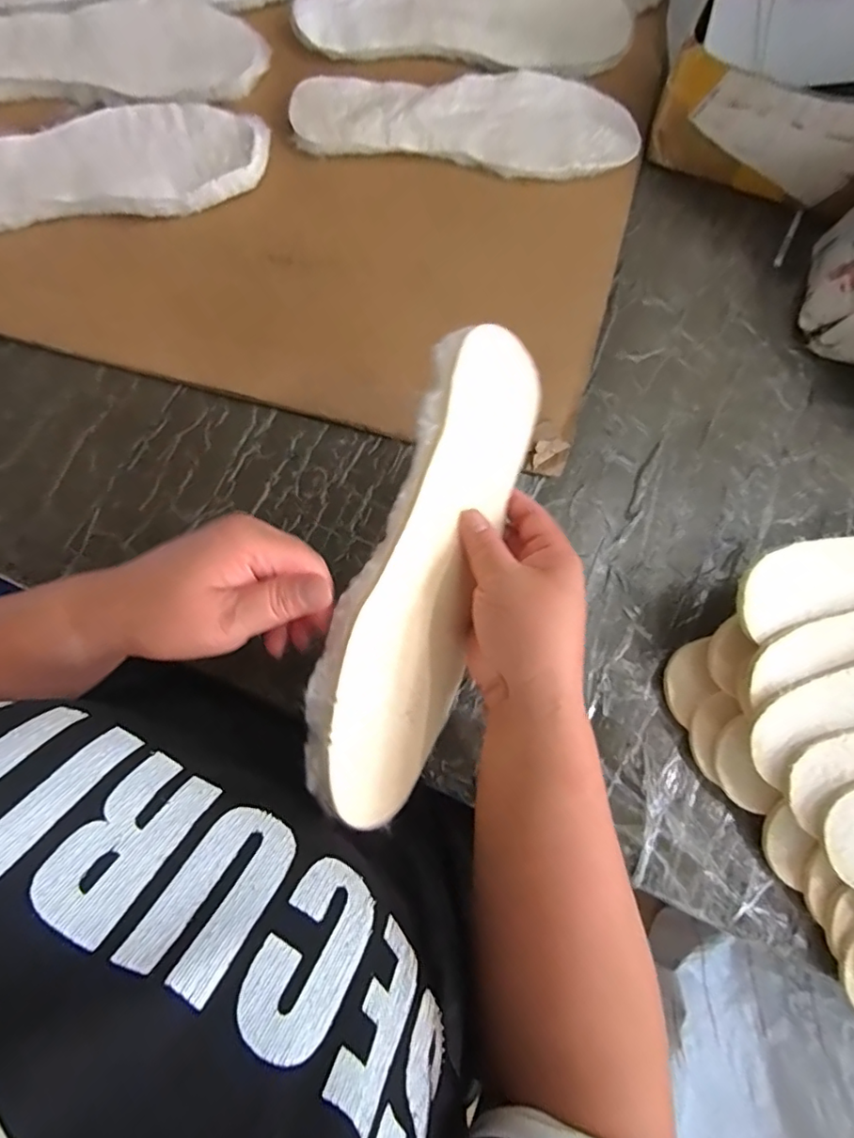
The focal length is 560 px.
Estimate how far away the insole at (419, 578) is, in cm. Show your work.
Endpoints: (513, 333), (338, 816)
Real size ≈ 29.0 cm
Size in pixels = sqrt((513 - 338)^2 + (816 - 333)^2) = 514 px
Depth = focal length * real size / size in pixels = 560 * 29.0 / 514 = 31.6 cm
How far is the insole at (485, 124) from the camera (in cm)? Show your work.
Endpoints: (289, 124), (637, 124)
Real size ≈ 28.8 cm
Size in pixels = 637 - 289 = 348 px
Depth = focal length * real size / size in pixels = 560 * 28.8 / 348 = 46.3 cm
